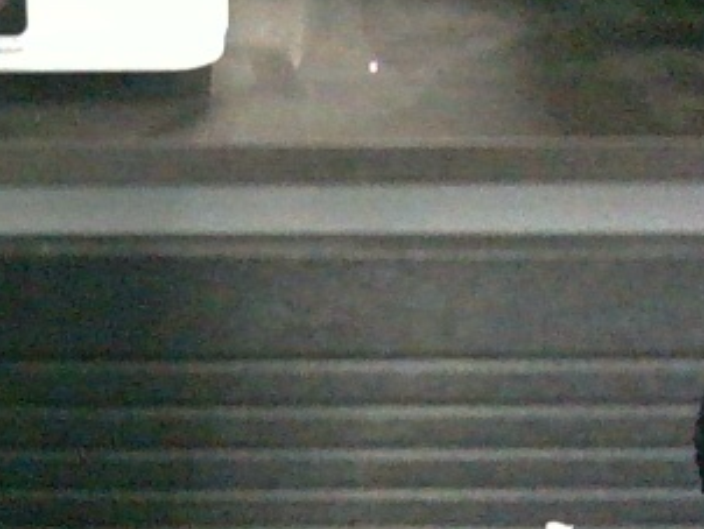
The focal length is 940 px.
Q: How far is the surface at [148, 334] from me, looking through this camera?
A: From the viewpoint of this photo, the surface at [148, 334] is 13.3in away.
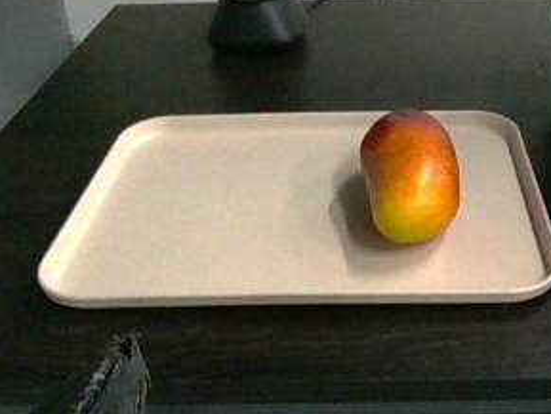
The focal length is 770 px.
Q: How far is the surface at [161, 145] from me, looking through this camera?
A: From the viewpoint of this photo, the surface at [161, 145] is 23.8in away.
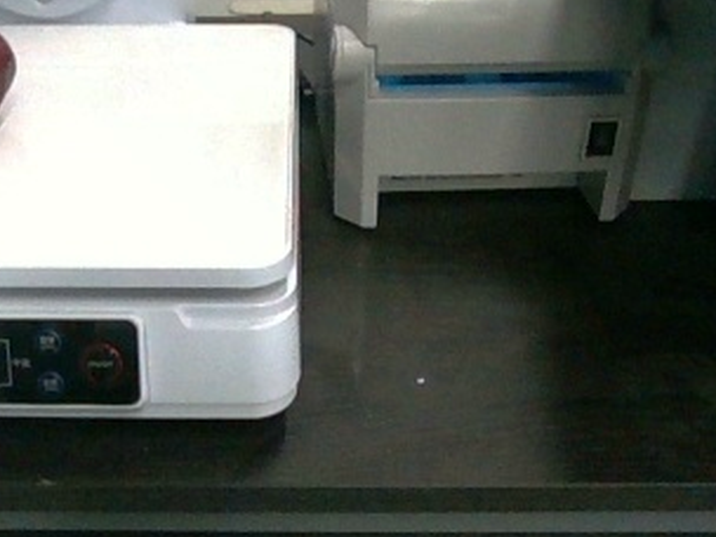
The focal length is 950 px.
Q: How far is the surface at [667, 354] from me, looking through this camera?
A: From the viewpoint of this photo, the surface at [667, 354] is 18.7in away.
